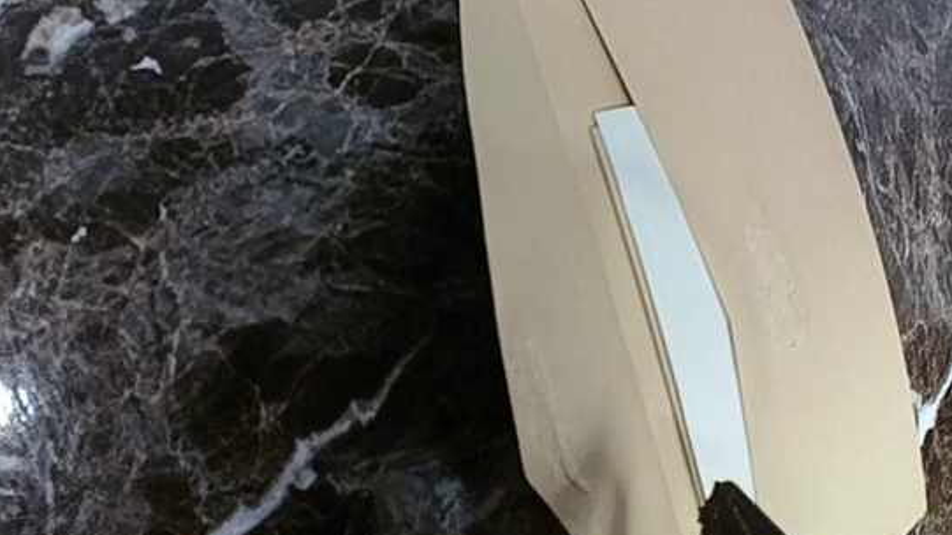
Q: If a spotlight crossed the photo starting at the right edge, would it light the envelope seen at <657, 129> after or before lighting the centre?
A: before
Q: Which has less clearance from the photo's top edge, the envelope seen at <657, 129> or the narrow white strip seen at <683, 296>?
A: the envelope
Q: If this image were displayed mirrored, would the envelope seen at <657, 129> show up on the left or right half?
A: left
